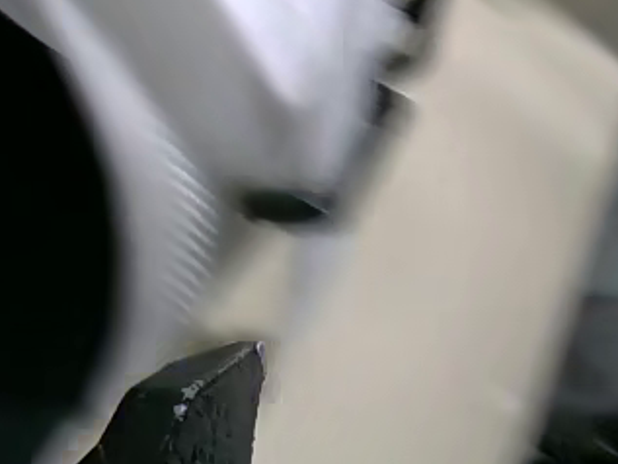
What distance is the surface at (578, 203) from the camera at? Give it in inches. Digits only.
9.4
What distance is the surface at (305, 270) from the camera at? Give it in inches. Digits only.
7.1
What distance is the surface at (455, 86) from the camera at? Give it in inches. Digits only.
9.3
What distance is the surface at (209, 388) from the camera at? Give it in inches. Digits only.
3.2
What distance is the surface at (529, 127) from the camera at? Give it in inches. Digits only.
9.6
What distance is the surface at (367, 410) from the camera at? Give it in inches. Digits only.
6.7
